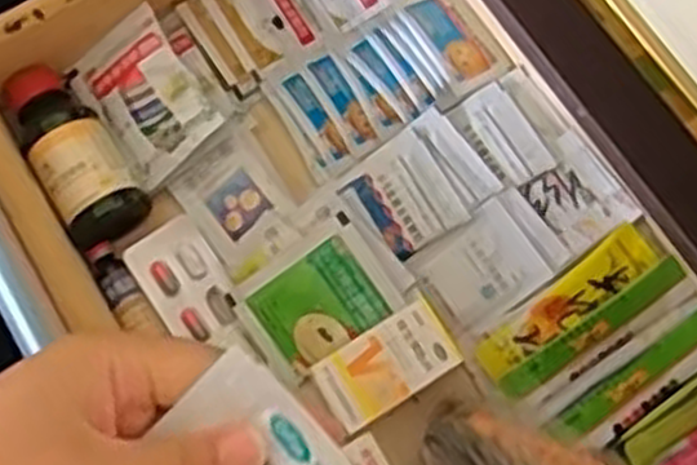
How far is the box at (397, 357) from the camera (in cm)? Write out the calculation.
Opposite edges: (325, 407), (446, 326)
Physical size: about 7.0 cm
Size in pixels = sqrt((446 - 325)^2 + (407 - 326)^2) = 146 px
Focal length: about 1000 px
Distance from the camera = focal length * physical size / size in pixels = 1000 * 7.0 / 146 = 47.9 cm
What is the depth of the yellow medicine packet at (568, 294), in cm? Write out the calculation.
Opposite edges: (480, 368), (651, 235)
Physical size: about 11.0 cm
Size in pixels = sqrt((651 - 480)^2 + (368 - 235)^2) = 217 px
Distance from the camera = focal length * physical size / size in pixels = 1000 * 11.0 / 217 = 50.7 cm
